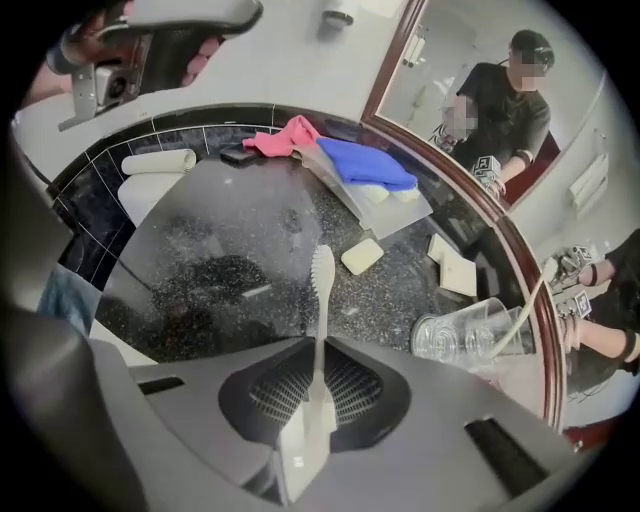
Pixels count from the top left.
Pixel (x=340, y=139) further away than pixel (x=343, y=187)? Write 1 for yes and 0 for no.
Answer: 1
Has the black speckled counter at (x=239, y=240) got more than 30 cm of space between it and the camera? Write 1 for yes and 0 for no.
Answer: 0
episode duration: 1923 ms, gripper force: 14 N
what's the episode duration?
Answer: 1923 ms
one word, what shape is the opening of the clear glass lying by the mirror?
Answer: round
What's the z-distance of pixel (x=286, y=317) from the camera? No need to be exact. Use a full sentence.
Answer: The estimated depth of pixel (x=286, y=317) from the camera is 14 cm.
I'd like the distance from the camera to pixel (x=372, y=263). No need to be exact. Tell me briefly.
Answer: Pixel (x=372, y=263) is at a depth of 18 cm.
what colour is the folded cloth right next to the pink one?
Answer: blue
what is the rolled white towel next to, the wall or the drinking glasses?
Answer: The rolled white towel is next to the dark tiled wall.
